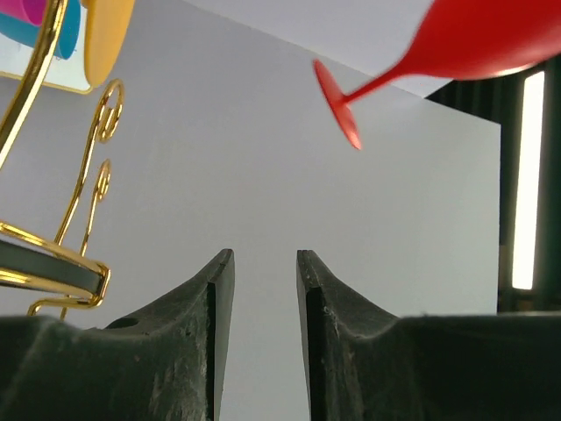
(1) what depth is the surface at [531, 161] at
Solution: Depth: 176.4 cm.
(2) Compare the depth of the surface at [74, 56] and the surface at [514, 249]; which is closer to the camera?
Solution: Pretty sure it's the surface at [74, 56].
(3) dist the surface at [408, 110] to the surface at [458, 272]?
Solution: I get 46.8 cm.
(4) Nearer to camera: the surface at [458, 272], or the surface at [252, 200]?
Solution: The surface at [252, 200] is nearer.
(5) Next, the distance between the surface at [531, 161] and the surface at [514, 249].
Solution: Roughly 46.2 cm.
